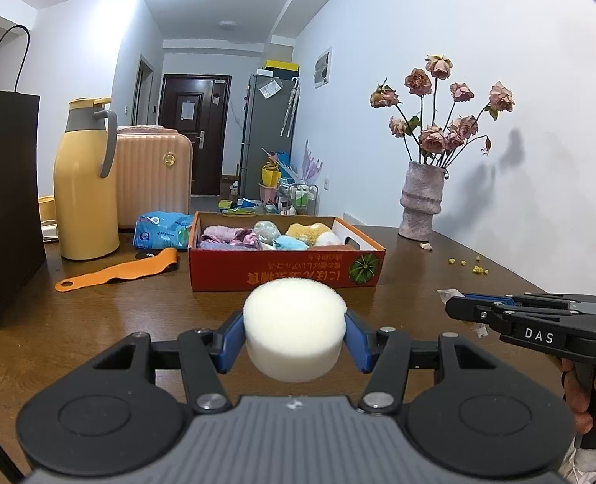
Input: Does point (101, 201) sit beyond the 300 millimeters mark from the camera?
Output: Yes
Input: Of the yellow thermos jug at (87, 183) and point (368, 38), which is a longer way from the camera? Reply in plain English.
Output: Of the yellow thermos jug at (87, 183) and point (368, 38), the one sitting further away is point (368, 38).
Input: Tell me the distance from the camera to the round white sponge at (294, 329). (Unit: millimeters) Reply in plain English.
Output: The scene depth at the round white sponge at (294, 329) is 120 millimeters.
